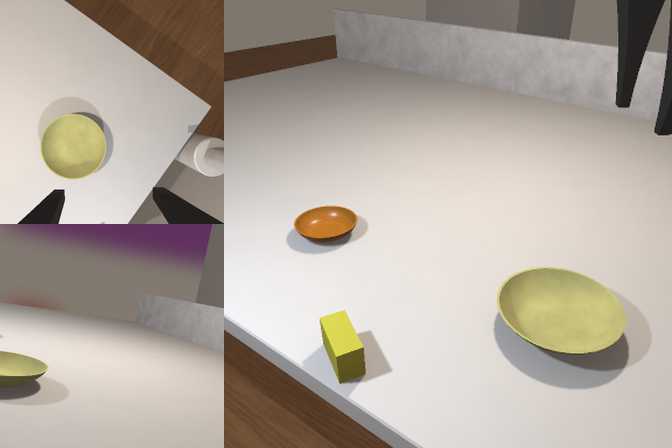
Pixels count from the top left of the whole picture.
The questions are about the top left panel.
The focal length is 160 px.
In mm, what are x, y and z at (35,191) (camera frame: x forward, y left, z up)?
(360, 183, -189)

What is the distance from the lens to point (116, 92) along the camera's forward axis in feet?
1.28

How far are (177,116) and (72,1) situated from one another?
3.219ft

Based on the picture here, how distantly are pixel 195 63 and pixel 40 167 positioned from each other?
43.40 inches

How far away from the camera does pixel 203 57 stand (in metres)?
1.13

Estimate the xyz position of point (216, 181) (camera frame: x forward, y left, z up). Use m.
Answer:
(0.650, -0.370, -0.253)

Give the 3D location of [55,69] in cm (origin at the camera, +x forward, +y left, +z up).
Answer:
(36.8, 13.3, 9.8)

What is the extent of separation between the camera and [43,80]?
364mm

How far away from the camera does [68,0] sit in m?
0.99

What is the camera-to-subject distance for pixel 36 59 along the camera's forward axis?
1.185ft

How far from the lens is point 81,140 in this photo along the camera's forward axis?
0.37 metres

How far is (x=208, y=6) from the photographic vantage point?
113.1cm

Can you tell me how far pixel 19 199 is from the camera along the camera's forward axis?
1.162 ft

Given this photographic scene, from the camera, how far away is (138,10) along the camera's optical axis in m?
1.06
